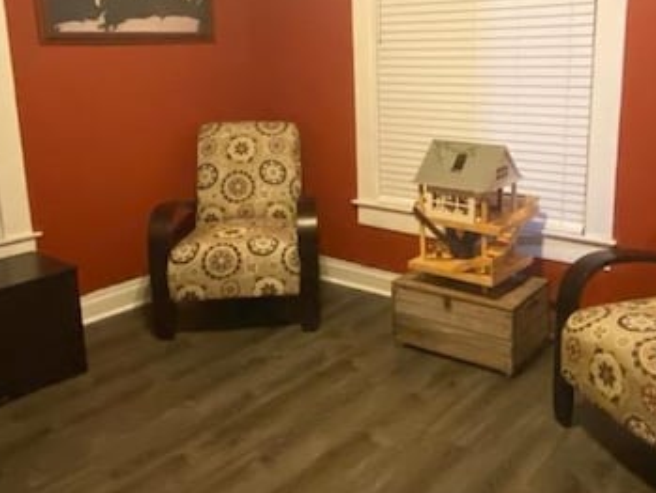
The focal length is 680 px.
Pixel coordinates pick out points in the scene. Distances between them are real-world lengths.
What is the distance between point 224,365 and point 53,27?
1.65 meters

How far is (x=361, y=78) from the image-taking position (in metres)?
3.43

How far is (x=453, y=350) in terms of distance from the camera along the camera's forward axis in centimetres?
283

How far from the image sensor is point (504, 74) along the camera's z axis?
292 centimetres

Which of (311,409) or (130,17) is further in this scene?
(130,17)

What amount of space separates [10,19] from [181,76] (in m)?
0.83

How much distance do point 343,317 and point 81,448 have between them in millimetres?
1334

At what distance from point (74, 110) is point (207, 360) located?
130 centimetres

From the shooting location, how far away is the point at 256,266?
10.2 ft

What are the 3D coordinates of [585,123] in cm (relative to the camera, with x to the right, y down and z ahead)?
(107, -51, 271)

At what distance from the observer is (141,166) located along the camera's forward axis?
3.55 m

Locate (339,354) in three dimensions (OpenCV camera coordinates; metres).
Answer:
(0.06, 0.46, 3.00)

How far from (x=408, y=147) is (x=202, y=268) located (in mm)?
1149

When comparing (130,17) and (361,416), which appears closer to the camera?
(361,416)

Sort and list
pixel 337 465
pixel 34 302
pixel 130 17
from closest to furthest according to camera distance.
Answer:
pixel 337 465 → pixel 34 302 → pixel 130 17

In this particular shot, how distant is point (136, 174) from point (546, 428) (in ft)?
7.55

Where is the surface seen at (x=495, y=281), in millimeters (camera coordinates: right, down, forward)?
(672, 139, 2693)

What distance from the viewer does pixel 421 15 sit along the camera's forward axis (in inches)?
124

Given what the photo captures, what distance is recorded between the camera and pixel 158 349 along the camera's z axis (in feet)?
10.4

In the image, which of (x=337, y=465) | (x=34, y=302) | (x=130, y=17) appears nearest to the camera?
(x=337, y=465)

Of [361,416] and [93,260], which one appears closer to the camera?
[361,416]

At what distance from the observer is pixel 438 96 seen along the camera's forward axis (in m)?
3.20

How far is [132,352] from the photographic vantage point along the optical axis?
314cm
